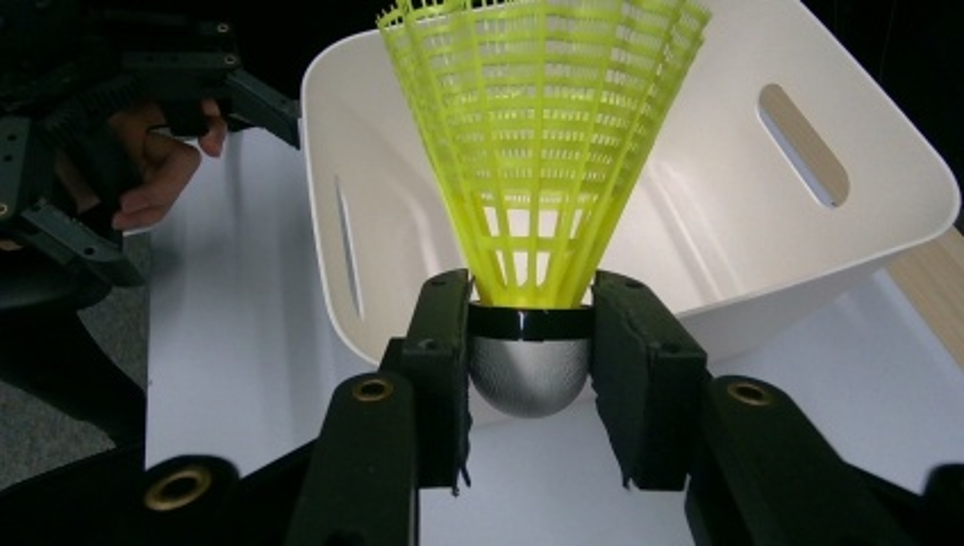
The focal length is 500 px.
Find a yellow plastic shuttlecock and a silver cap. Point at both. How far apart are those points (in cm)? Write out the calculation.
Yellow plastic shuttlecock: at (542, 149), depth: about 8.3 cm
Silver cap: at (528, 371), depth: about 9.2 cm
Gap across the image: about 3.9 cm
Depth gap = 9.2 - 8.3 = 0.9 cm
Distance = sqrt(gap across the image^2 + depth gap^2) = sqrt(3.9^2 + 0.9^2) = 4.0 cm
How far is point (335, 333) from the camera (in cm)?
33.0
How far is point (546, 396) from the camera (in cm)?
9.2
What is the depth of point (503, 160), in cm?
8.6
